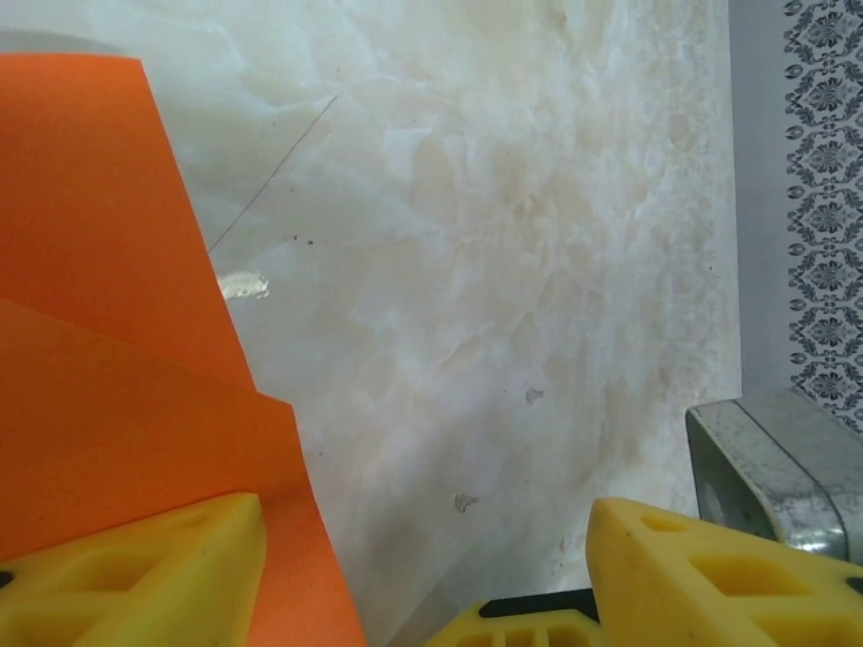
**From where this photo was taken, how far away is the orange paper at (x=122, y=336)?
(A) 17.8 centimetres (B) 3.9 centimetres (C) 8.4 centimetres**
C

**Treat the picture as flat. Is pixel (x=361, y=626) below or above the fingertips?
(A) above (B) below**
B

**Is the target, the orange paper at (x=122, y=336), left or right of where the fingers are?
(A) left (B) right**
A

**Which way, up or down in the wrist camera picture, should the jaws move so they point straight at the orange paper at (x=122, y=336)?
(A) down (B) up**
B

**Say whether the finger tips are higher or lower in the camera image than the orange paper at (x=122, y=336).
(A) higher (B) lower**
B

